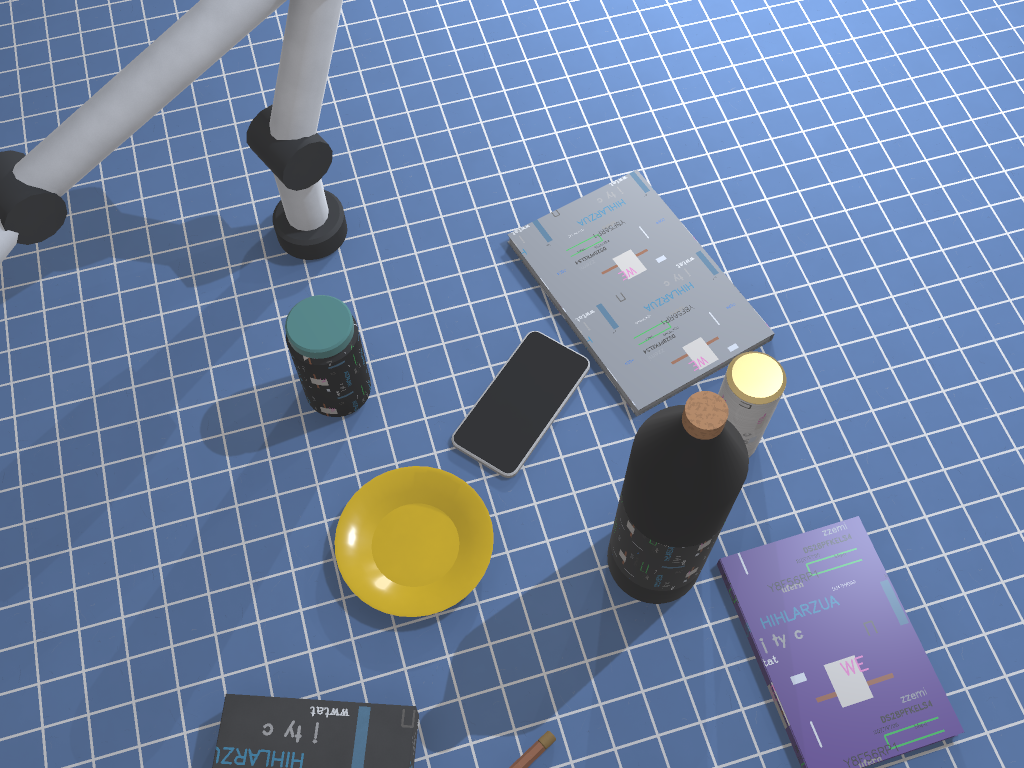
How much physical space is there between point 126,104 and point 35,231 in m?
0.151

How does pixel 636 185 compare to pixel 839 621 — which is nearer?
pixel 839 621

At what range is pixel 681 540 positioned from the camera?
0.853 m

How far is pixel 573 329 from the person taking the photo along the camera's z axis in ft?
3.740

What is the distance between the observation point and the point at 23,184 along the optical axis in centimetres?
96.3

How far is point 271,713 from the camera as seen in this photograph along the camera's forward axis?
3.014 ft

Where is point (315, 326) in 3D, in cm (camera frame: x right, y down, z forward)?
(-17.8, -5.2, 98.7)

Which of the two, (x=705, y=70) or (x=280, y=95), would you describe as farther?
(x=705, y=70)

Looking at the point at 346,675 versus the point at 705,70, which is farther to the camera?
the point at 705,70

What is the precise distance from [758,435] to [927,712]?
0.280 m

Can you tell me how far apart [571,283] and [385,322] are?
20.0 centimetres

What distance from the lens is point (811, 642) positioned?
38.24 inches

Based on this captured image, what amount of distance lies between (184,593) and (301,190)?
40.9 cm

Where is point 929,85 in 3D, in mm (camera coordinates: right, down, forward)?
(498, -356, 1301)

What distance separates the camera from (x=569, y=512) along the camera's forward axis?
104.5 centimetres

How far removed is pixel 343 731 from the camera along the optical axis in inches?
35.90

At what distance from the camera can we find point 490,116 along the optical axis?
1277 mm
